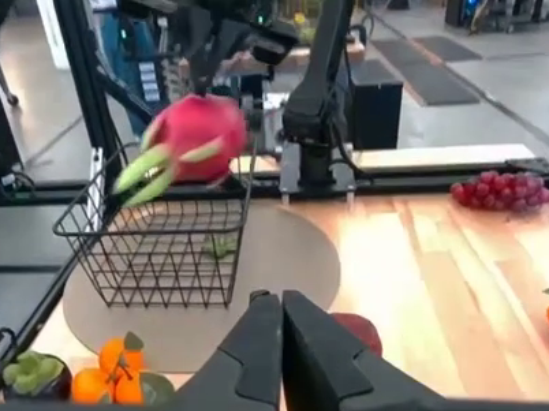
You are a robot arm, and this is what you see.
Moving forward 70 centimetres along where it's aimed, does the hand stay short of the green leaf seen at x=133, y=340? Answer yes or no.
No
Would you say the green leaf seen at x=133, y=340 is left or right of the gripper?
Left
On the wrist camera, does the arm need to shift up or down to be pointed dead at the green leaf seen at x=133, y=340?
Down
